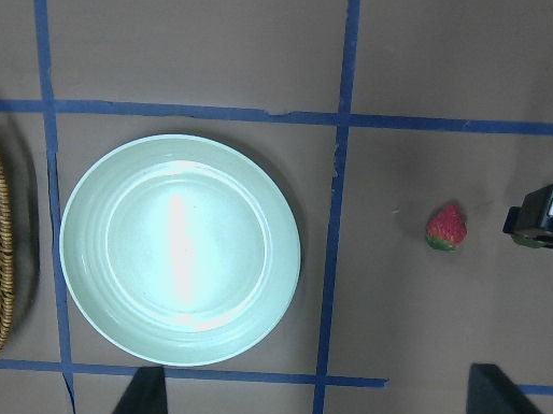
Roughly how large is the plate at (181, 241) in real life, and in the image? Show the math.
Real span ≈ 19.6 cm
Opposite edges: (60, 250), (299, 250)
Span in pixels = 299 − 60 = 239 px
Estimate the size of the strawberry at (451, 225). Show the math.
Real span ≈ 3.5 cm
Opposite edges: (431, 246), (462, 215)
Span in pixels = √((462 − 431)² + (246 − 215)²) = 44 px
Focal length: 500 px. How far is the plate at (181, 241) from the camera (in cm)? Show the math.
Depth = focal length × real span / span in pixels = 500 × 19.6 / 239 = 41.0 cm
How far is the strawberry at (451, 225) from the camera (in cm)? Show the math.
Depth = focal length × real span / span in pixels = 500 × 3.5 / 44 = 39.8 cm
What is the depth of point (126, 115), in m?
0.405
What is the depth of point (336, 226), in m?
0.429
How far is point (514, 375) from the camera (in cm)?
46.8
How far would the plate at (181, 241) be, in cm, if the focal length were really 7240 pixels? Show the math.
Depth = focal length × real span / span in pixels = 7240 × 19.6 / 239 = 593.7 cm
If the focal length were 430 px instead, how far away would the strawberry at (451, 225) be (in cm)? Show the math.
Depth = focal length × real span / span in pixels = 430 × 3.5 / 44 = 34.2 cm
